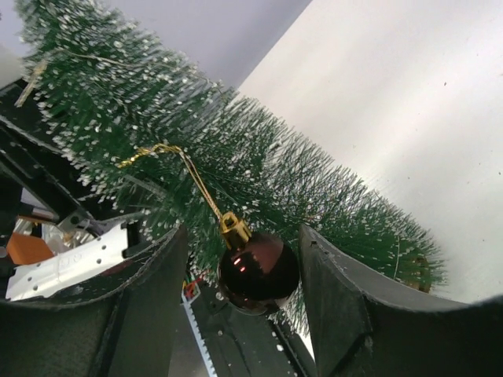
<question>Which way does the tree slide in the picture if it's pulled toward the shiny brown bauble, left or right?</question>
<answer>Right.</answer>
<question>With pixel x increasing to the right, is the tree's x-coordinate minus the image centre's x positive or negative?</question>
<answer>Negative.</answer>
<question>If rows were numbered upward starting from the bottom edge, which of the shiny brown bauble or the tree would be in a lower-numbered row?</question>
<answer>The shiny brown bauble.</answer>
<question>After turning the picture upside down, would the shiny brown bauble end up nearer the top edge than the tree?</question>
<answer>Yes.</answer>
